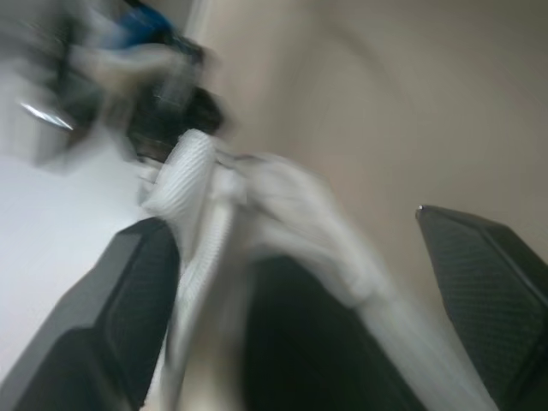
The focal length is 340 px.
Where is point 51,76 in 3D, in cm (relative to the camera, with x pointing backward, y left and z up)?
(-15.4, 10.5, 5.9)

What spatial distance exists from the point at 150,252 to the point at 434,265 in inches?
2.92

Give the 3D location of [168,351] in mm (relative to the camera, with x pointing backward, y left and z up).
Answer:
(-83, 27, -37)

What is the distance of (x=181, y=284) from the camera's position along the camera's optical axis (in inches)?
3.53

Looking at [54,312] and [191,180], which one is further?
[191,180]

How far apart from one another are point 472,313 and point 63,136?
0.18m

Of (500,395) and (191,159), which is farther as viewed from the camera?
(191,159)

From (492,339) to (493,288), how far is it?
1.1cm

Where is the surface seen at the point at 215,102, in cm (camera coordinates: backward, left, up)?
(-21.7, 3.9, 6.6)

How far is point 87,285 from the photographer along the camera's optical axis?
6.2cm

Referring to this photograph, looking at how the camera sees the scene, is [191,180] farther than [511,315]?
Yes

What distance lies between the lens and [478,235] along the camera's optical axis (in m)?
0.07

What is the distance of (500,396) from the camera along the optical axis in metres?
0.07

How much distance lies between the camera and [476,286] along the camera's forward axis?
7.4cm

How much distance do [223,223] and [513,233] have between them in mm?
70

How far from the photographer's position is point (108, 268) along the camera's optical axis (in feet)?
0.21

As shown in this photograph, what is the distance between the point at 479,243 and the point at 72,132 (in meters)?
0.18

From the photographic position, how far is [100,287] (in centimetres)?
6.1

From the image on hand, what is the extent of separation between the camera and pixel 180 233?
86 millimetres

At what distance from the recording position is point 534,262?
0.07m
